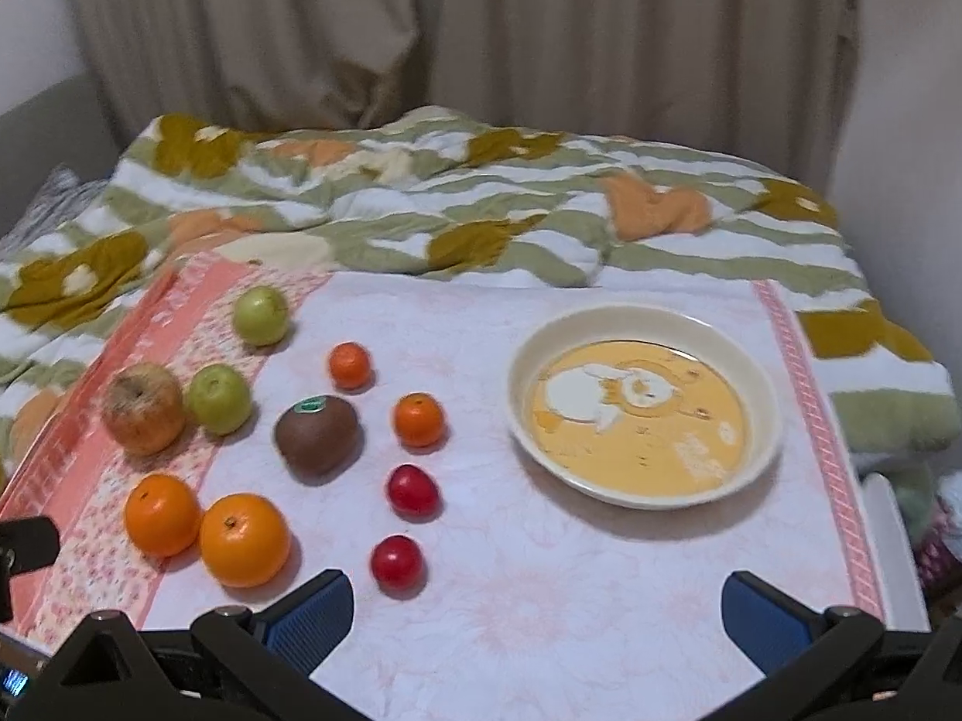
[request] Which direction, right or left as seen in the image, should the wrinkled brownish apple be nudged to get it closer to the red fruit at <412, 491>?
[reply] right
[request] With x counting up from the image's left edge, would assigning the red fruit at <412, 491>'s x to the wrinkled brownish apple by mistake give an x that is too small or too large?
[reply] too large
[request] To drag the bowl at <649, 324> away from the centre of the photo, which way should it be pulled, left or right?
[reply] right
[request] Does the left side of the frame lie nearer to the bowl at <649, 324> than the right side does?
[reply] no
